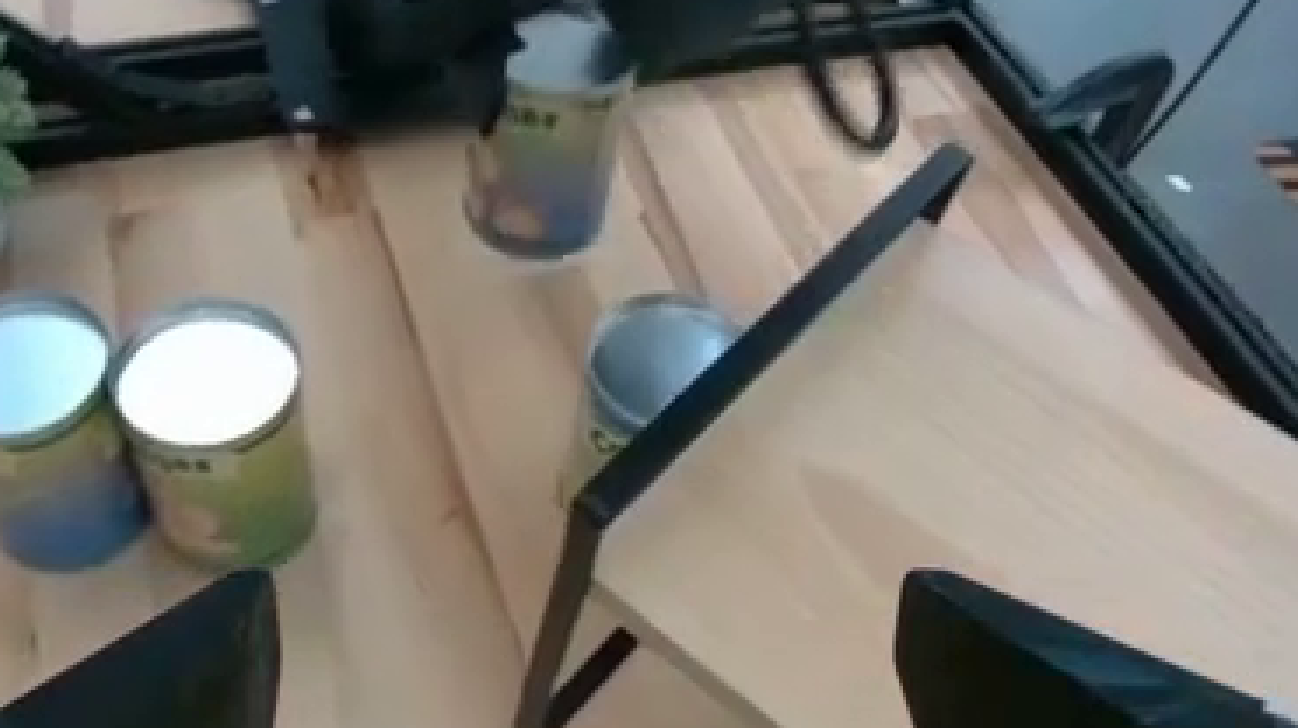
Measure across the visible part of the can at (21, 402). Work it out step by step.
Physical size ≈ 11.1 cm
Edges: (0, 295), (56, 569)
Size in pixels = √((56 − 0)² + (569 − 295)²) = 280 px
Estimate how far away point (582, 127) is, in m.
0.468
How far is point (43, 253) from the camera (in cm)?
56.7
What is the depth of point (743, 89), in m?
0.681
